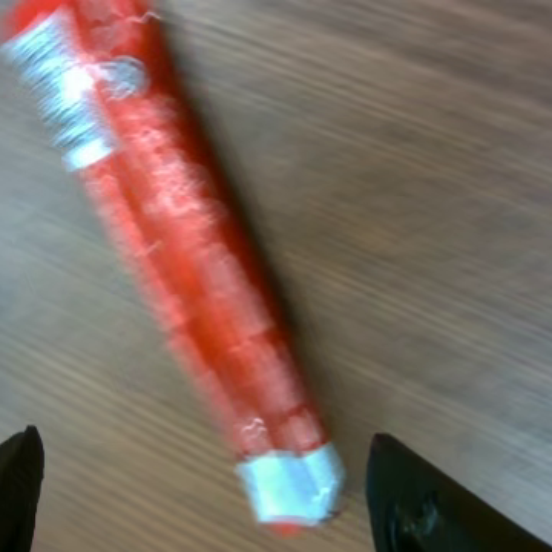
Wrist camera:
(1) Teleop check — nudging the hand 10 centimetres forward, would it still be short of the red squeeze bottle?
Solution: No
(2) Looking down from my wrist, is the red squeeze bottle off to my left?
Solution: Yes
